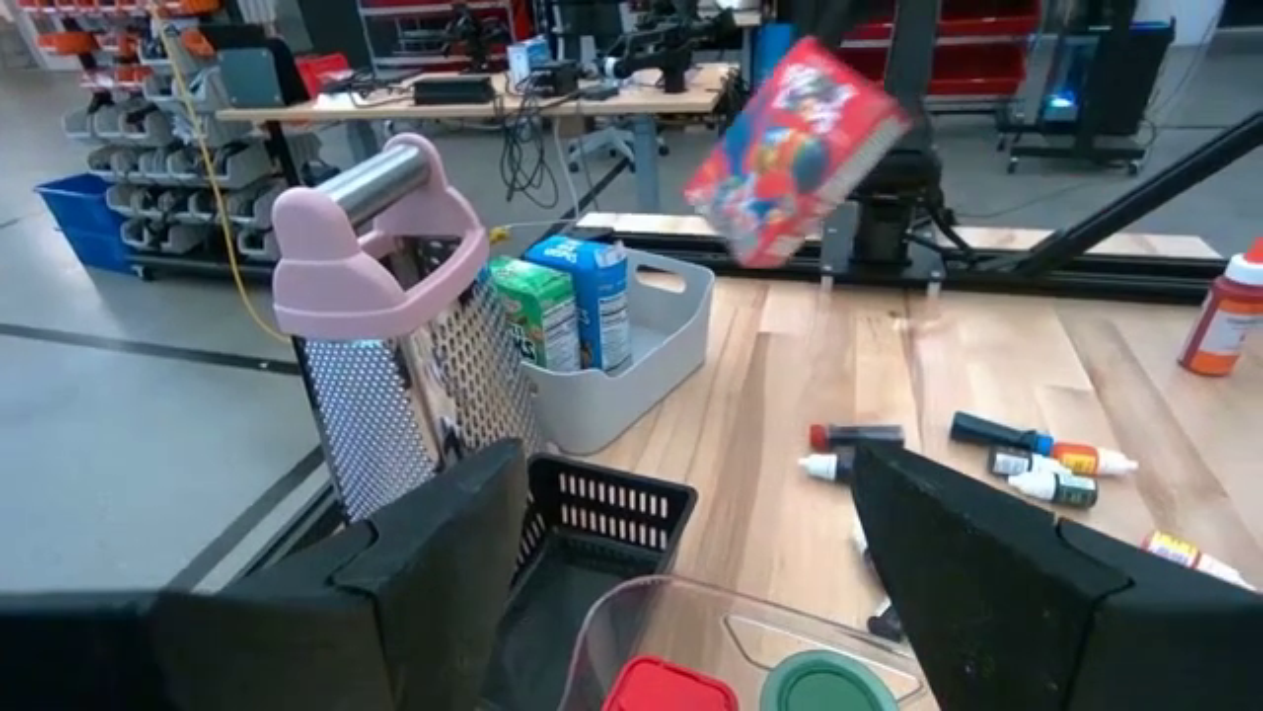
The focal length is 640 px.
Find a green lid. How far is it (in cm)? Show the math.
Location: (817, 682)
Edges: (766, 680), (879, 680)
Span in pixels = 879 - 766 = 113 px
Physical span ≈ 3.8 cm
Distance from the camera = focal length · physical span / span in pixels = 640 · 3.8 / 113 = 21.5 cm
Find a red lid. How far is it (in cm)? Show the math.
Location: (673, 680)
Edges: (616, 683), (725, 683)
Span in pixels = 725 - 616 = 109 px
Physical span ≈ 4.2 cm
Distance from the camera = focal length · physical span / span in pixels = 640 · 4.2 / 109 = 24.7 cm
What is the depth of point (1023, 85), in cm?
385.4
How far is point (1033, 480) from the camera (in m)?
0.417
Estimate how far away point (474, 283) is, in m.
0.363
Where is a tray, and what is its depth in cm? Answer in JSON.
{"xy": [589, 401], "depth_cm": 46.2}
